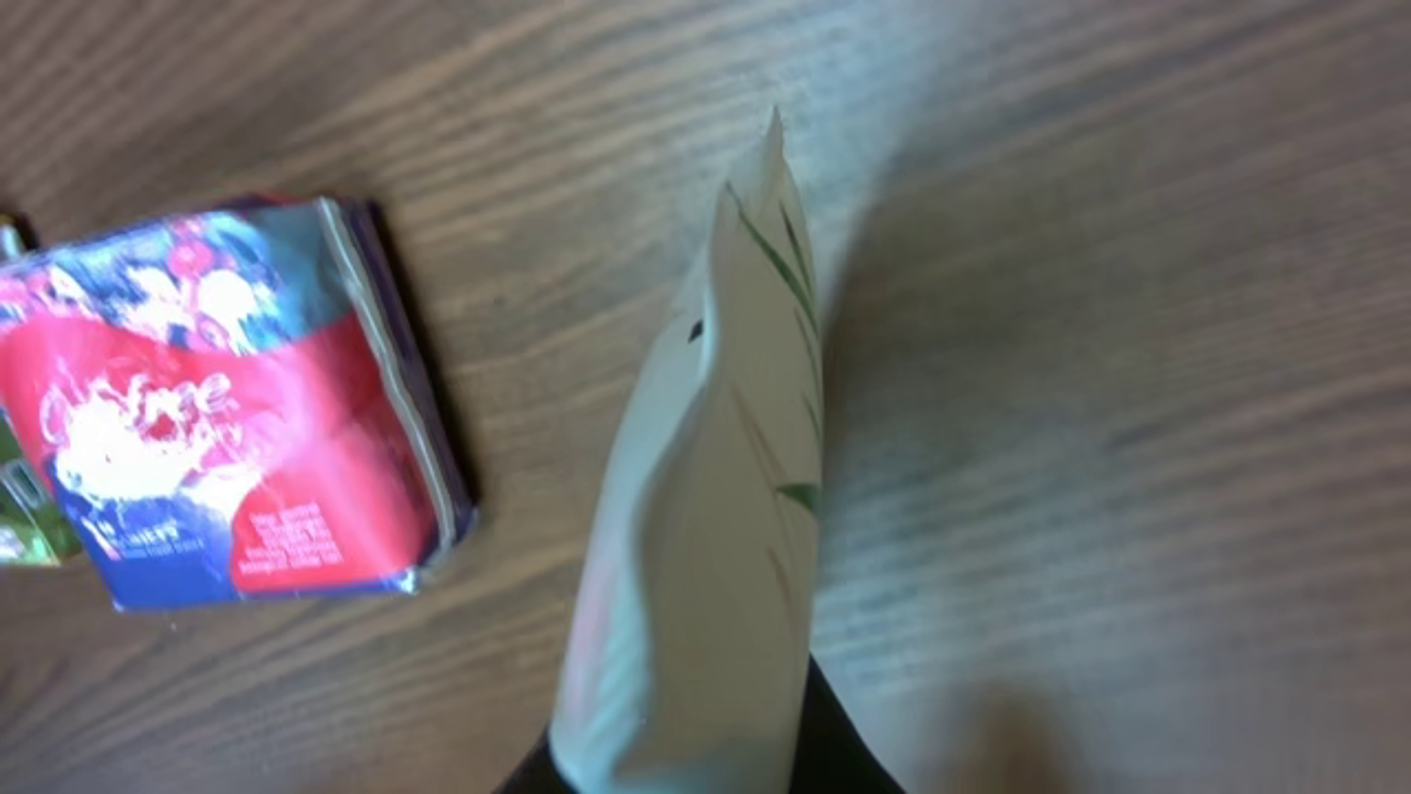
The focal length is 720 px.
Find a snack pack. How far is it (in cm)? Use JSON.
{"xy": [217, 387], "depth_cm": 19.6}
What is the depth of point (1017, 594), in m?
0.224
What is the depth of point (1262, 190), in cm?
17.5
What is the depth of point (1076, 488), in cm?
20.9
